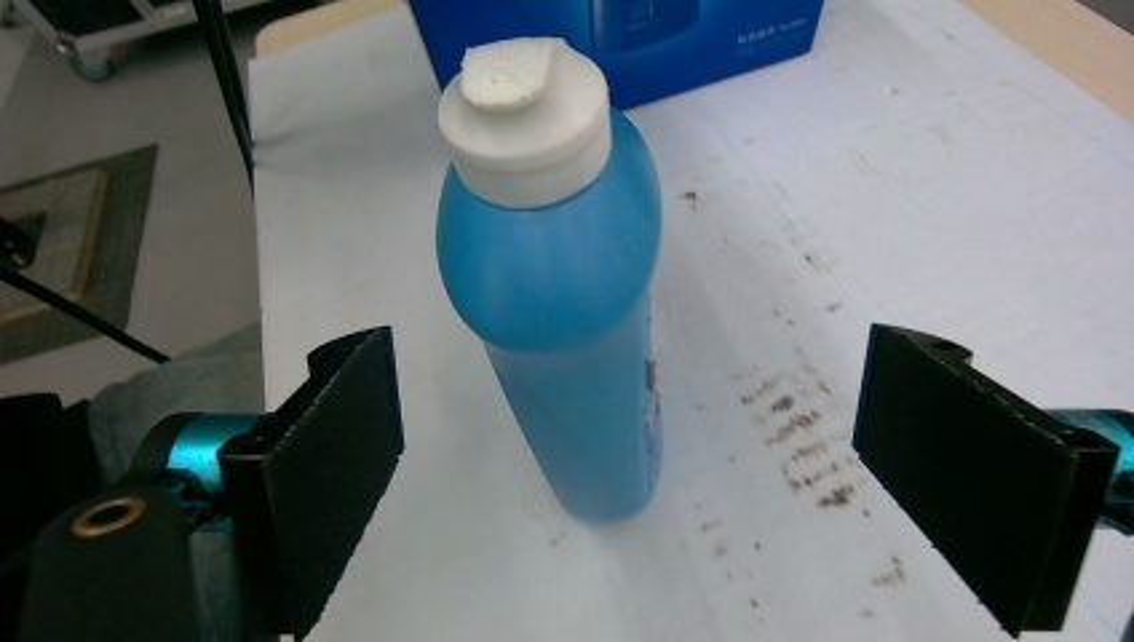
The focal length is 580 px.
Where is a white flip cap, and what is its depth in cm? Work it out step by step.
Position in the image: (525, 111)
Edge pixels: (517, 38), (531, 206)
Span in the image = sqrt((531 - 517)**2 + (206 - 38)**2) = 169 px
Actual span ~ 2.9 cm
Depth = focal length * actual span / span in the image = 580 * 2.9 / 169 = 10.0 cm
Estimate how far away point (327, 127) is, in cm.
41.5
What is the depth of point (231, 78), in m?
0.368
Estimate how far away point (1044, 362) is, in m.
0.259
